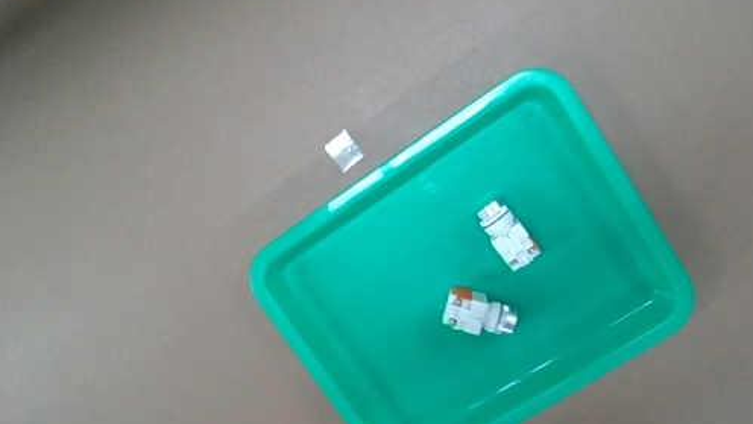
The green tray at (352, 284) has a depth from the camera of 55.5 cm.
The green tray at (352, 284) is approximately 32.7 cm in width.
